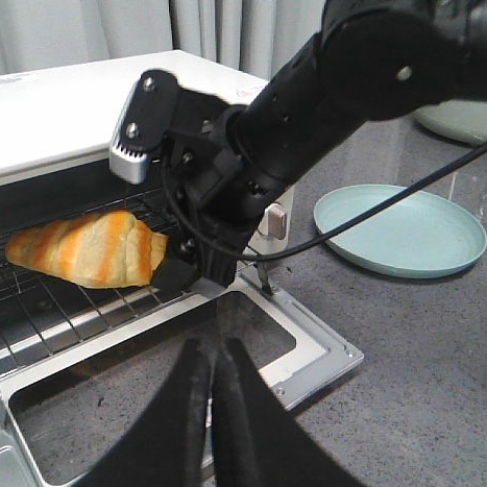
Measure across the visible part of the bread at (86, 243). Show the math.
Real size ~ 6.1 cm
Endpoints: (86, 214), (86, 287)
Size in pixels = 287 - 214 = 73 px
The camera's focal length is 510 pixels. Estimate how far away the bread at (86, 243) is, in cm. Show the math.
Depth = focal length * real size / size in pixels = 510 * 6.1 / 73 = 42.6 cm
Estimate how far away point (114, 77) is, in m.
0.486
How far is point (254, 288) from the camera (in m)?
0.490
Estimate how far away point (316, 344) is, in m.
0.431
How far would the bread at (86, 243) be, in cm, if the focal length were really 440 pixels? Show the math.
Depth = focal length * real size / size in pixels = 440 * 6.1 / 73 = 36.8 cm
